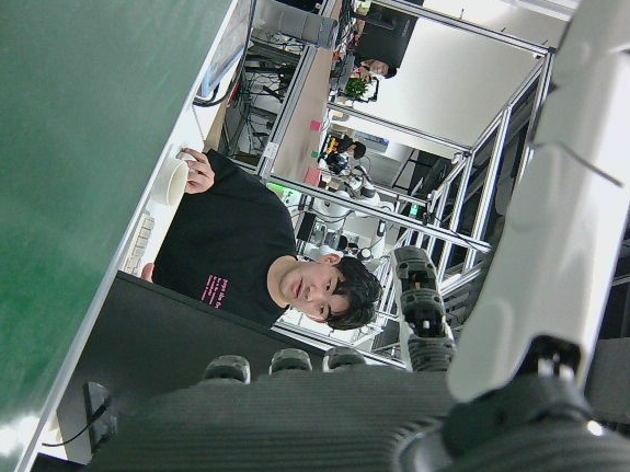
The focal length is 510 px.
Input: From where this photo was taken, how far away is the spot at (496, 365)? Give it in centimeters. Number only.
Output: 8.2
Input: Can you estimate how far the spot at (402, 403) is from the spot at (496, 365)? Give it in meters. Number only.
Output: 0.021
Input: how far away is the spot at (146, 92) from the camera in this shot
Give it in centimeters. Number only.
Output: 22.1
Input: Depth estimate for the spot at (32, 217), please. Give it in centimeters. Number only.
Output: 16.4
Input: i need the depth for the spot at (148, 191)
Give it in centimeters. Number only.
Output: 26.2
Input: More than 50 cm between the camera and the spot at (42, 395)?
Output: nope
